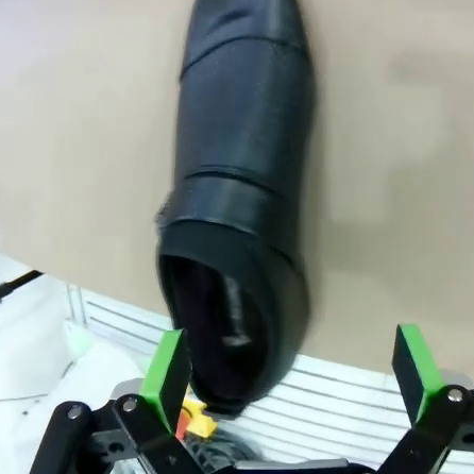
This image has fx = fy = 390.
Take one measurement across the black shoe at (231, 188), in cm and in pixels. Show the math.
Real size ≈ 6.4 cm
Opposite edges: (174, 187), (298, 190)
Size in the image = sqrt((298 - 174)^2 + (190 - 187)^2) = 124 px
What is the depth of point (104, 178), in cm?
29.6
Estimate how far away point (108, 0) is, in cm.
24.2
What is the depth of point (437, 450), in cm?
7.5
